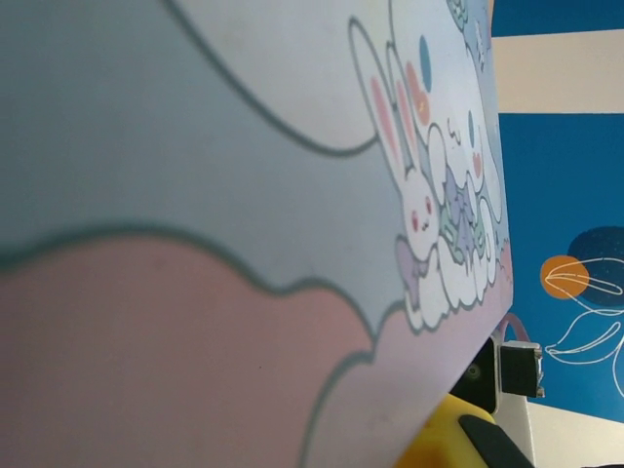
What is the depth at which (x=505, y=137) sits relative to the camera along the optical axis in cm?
56.2

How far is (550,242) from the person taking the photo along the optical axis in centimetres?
54.6

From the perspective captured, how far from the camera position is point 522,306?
0.561 metres

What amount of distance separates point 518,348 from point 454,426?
158 mm

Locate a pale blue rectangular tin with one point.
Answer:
[245,195]

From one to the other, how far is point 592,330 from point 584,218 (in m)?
0.156

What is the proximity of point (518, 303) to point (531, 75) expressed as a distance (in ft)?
1.091

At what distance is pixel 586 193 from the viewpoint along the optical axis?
1.734ft

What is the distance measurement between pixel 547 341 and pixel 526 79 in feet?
1.251

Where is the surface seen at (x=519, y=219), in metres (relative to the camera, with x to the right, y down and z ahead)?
(0.303, -0.018, 0.559)

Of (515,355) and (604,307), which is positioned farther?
(604,307)

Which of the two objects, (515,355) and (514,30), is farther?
(514,30)

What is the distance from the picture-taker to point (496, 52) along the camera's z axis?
56.3 cm

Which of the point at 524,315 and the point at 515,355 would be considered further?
the point at 524,315

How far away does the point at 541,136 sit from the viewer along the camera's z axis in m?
0.546

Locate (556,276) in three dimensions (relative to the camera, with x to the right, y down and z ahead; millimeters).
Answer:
(349, 64, 544)

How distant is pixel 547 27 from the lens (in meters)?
0.539

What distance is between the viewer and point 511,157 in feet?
1.838
